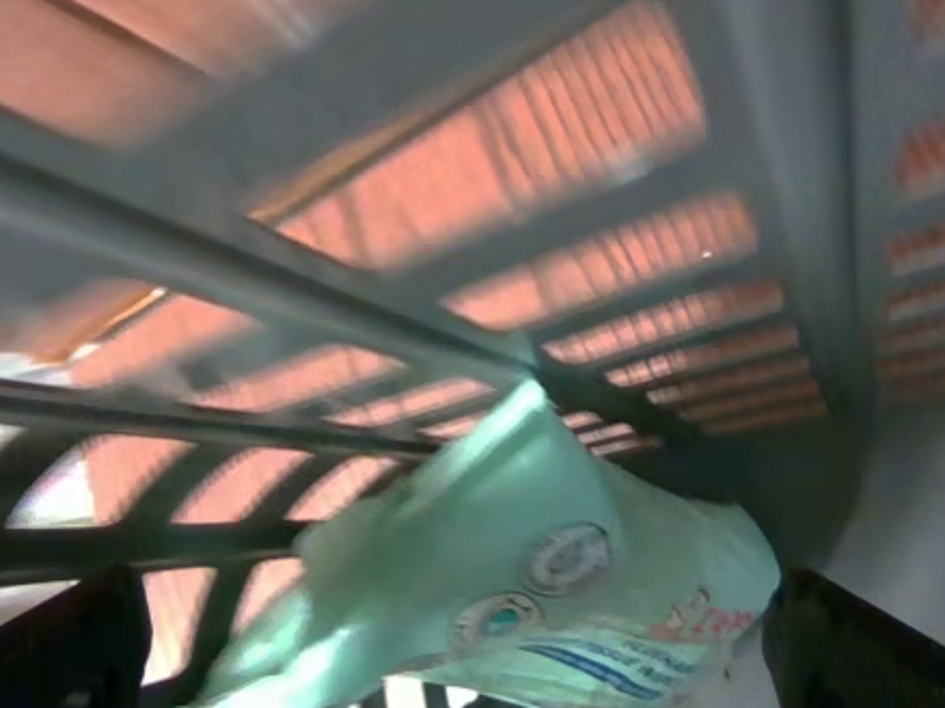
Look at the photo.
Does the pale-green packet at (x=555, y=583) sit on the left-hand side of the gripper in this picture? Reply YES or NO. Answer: NO
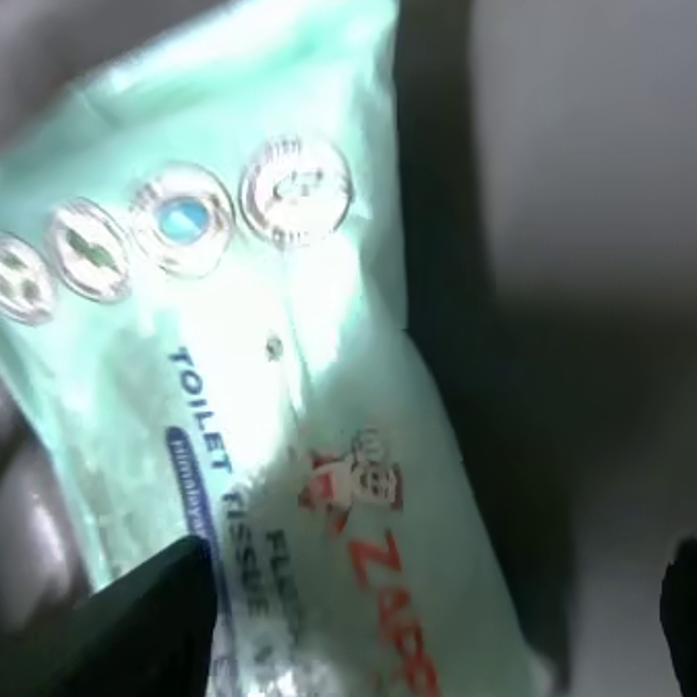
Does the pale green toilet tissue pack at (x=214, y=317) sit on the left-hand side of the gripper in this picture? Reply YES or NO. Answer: YES
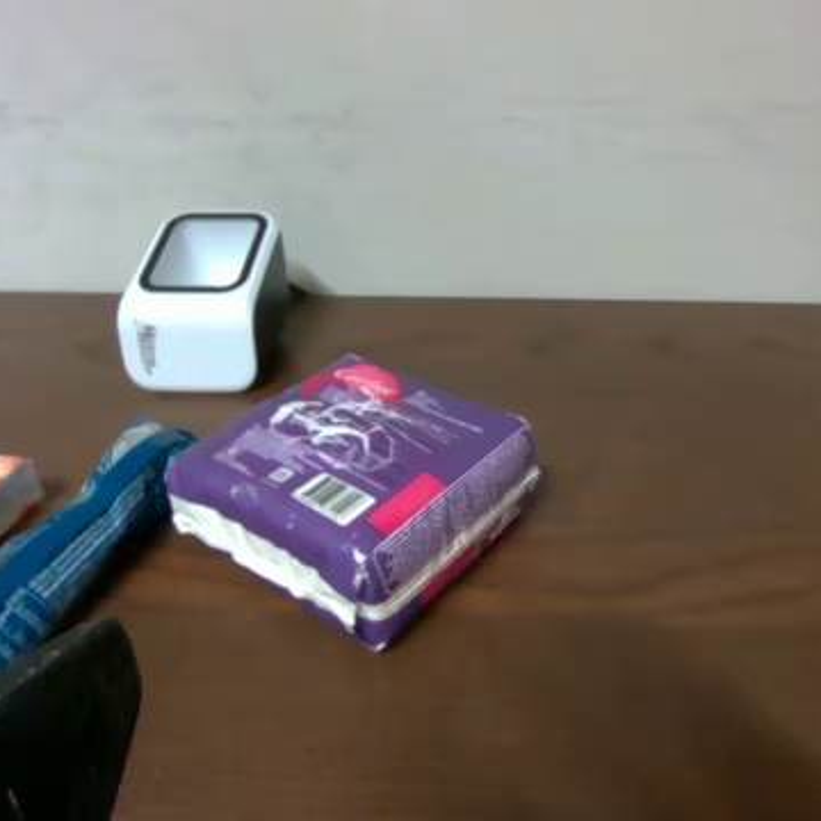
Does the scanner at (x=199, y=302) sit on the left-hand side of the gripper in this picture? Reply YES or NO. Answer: YES
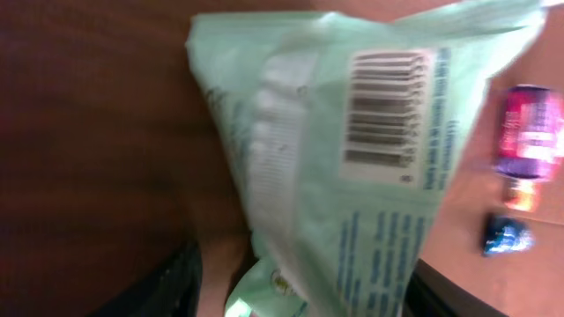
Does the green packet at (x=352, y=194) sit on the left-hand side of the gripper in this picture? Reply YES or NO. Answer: NO
